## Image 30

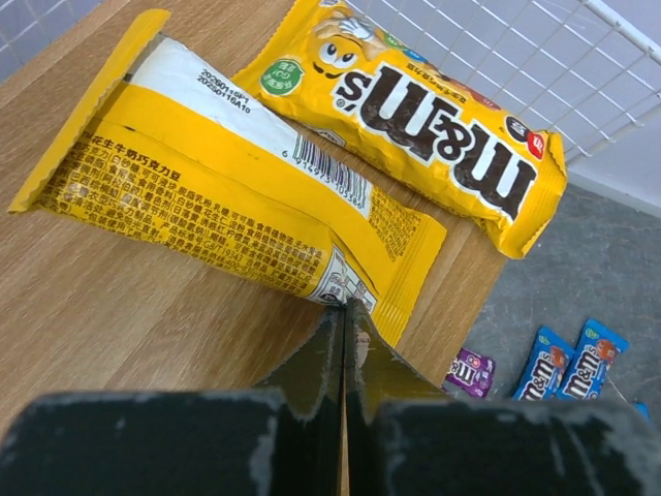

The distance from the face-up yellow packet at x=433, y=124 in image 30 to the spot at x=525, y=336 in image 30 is twenty-two inches.
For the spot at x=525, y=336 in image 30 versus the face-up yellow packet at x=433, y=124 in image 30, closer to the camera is the face-up yellow packet at x=433, y=124 in image 30.
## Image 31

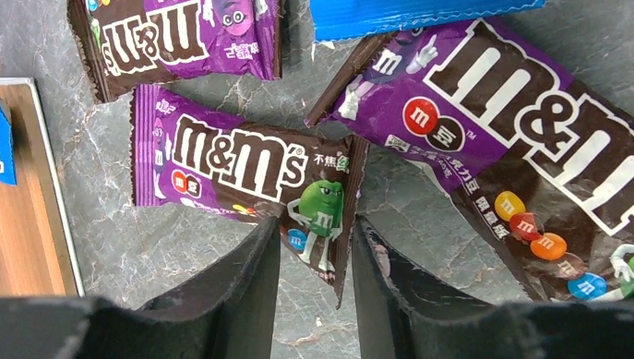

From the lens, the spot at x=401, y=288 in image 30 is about six inches away.
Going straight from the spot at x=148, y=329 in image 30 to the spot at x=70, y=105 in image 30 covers three inches.
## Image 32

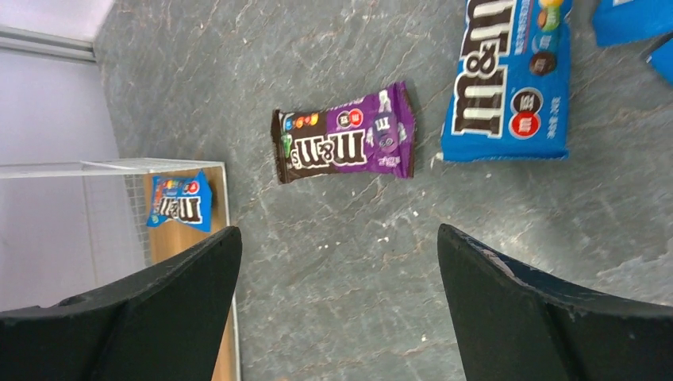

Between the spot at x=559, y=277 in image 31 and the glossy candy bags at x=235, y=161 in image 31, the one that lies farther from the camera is the glossy candy bags at x=235, y=161 in image 31.
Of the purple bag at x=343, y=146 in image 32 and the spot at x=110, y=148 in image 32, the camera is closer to the purple bag at x=343, y=146 in image 32.
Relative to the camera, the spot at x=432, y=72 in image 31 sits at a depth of four inches.
